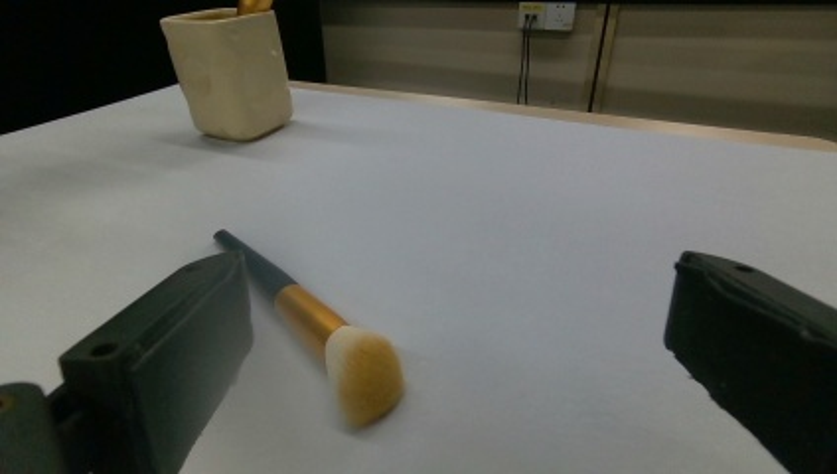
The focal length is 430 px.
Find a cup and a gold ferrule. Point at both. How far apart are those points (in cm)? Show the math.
Cup: pixel (226, 44), depth ≈ 36.2 cm
Gold ferrule: pixel (314, 320), depth ≈ 18.5 cm
Difference in the image plane ≈ 23.3 cm
Depth difference = 36.2 − 18.5 = 17.7 cm
Straight-line distance = √(difference in the image plane² + depth difference²) = √(23.3² + 17.7²) = 29.3 cm
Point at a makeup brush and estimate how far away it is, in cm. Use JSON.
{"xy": [356, 350], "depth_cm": 15.9}
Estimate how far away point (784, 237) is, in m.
0.247
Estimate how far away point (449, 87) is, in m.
1.573
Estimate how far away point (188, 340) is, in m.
0.067
